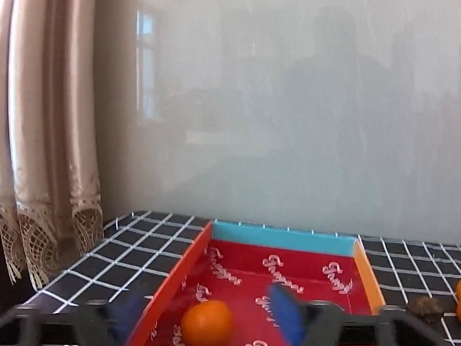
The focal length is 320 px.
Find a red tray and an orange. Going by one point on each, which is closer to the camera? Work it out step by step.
Red tray: at (233, 262), depth ≈ 36.2 cm
Orange: at (207, 325), depth ≈ 22.6 cm
Comparison: 22.6 < 36.2
Closer to the camera: orange
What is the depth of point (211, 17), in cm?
46.7
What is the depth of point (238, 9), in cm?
45.0
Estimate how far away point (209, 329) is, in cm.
22.5
